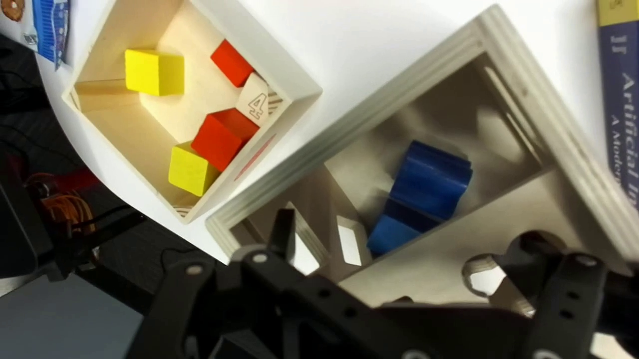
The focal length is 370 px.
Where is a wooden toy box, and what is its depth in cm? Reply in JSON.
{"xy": [145, 122], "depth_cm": 31.4}
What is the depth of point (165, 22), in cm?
28.8
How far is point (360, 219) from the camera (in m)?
0.28
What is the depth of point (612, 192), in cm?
11.5
